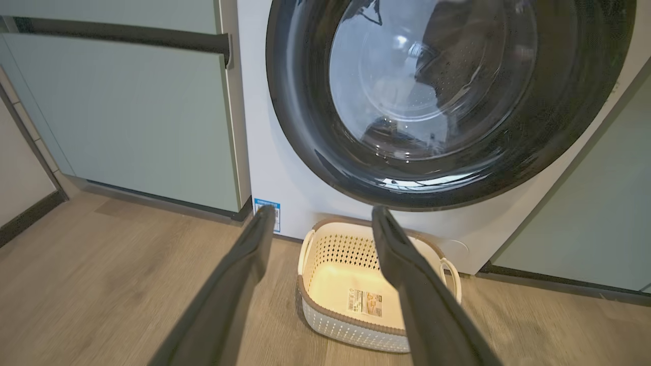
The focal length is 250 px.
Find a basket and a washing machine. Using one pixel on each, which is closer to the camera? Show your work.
Basket: pixel (351, 300), depth ≈ 57.2 cm
Washing machine: pixel (428, 103), depth ≈ 40.9 cm
Comparison: 40.9 < 57.2
Answer: washing machine
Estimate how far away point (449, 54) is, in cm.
36.1
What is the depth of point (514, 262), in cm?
57.7
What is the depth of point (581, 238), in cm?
50.1
